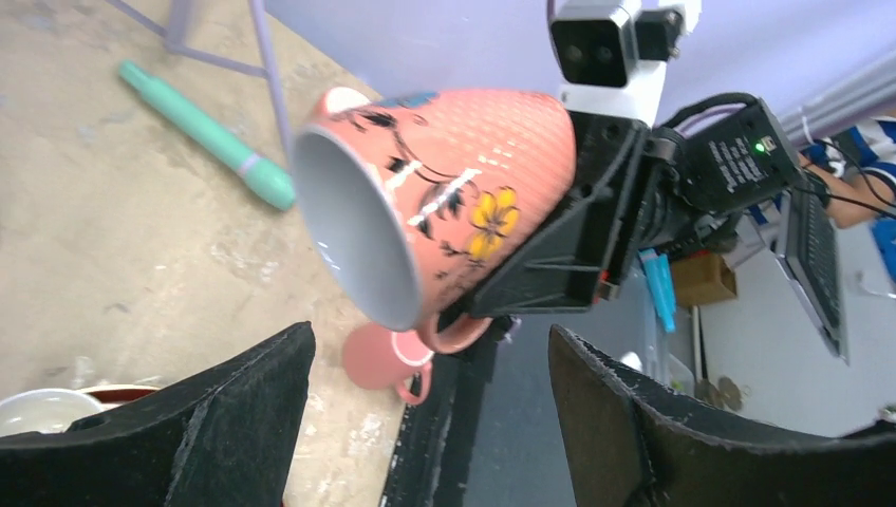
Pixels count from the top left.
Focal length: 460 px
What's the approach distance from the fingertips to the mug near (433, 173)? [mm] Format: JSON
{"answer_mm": 30}
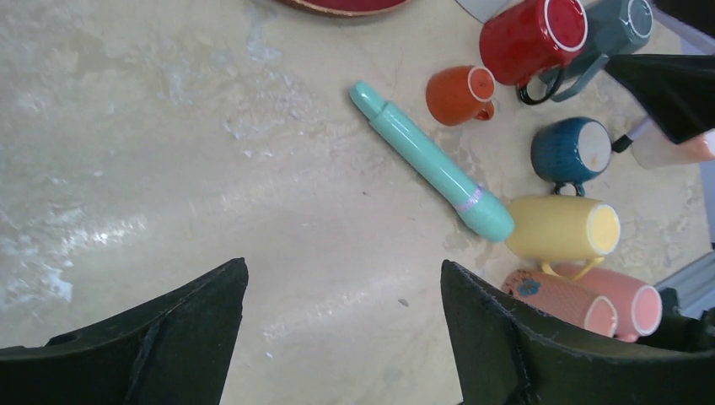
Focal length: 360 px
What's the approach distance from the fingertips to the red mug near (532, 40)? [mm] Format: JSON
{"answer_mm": 311}
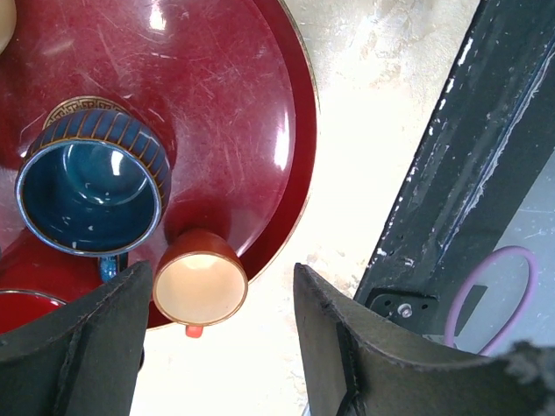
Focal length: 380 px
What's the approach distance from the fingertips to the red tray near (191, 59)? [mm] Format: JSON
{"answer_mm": 150}
